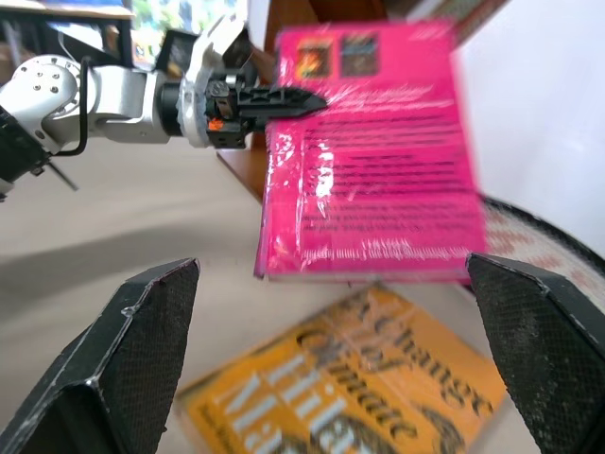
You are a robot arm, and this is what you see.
deeper of the surface at column 355, row 296 and the yellow book at column 360, row 396: The surface at column 355, row 296
the surface at column 544, row 363 depth from viewpoint: 0.070 meters
farther from lens, the surface at column 363, row 179 or the surface at column 265, row 340: The surface at column 265, row 340
camera depth of the surface at column 111, row 136: 0.335 meters
depth of the surface at column 503, row 212: 0.619 meters
straight-line distance the surface at column 265, row 340 to the yellow book at column 360, row 396: 0.102 meters
measured depth of the surface at column 373, row 219: 0.260 meters
